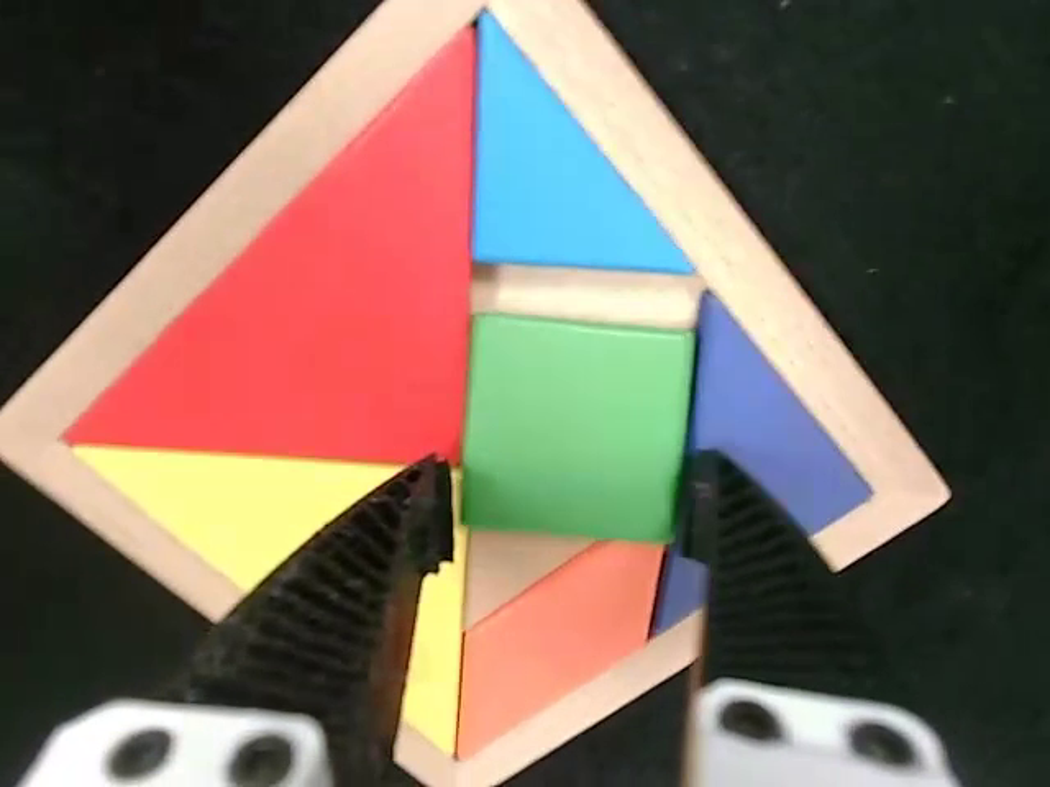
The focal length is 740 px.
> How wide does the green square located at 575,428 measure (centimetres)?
3.8 centimetres
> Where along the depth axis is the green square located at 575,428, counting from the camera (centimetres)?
12.9 centimetres
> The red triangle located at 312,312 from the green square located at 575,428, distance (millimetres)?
48 millimetres
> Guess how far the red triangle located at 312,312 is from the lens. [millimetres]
123 millimetres
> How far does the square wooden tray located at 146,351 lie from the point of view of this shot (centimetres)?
12.6 centimetres
